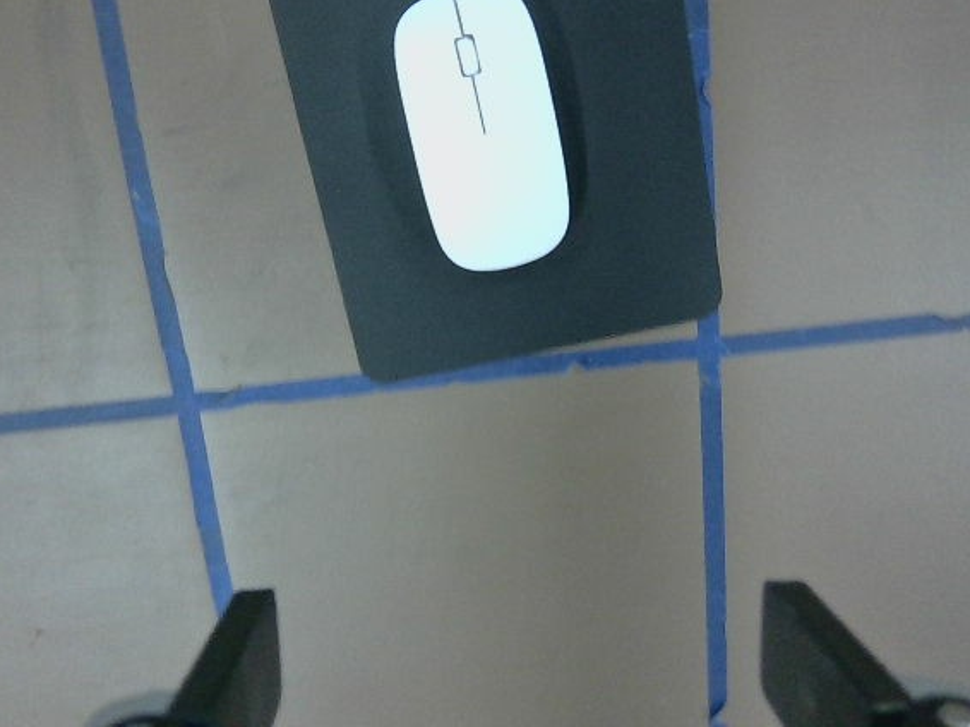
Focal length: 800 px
(1) Tell me whether the jaws would still fall short of the mouse at (470,59) once pushed 21 cm along their axis. Answer yes or no.
Solution: No.
(2) how much do i slide the jaws over and up or down so they're lined up on the mouse at (470,59)
I need it in centimetres. Positive means right and up.
Solution: -0.7, 14.0
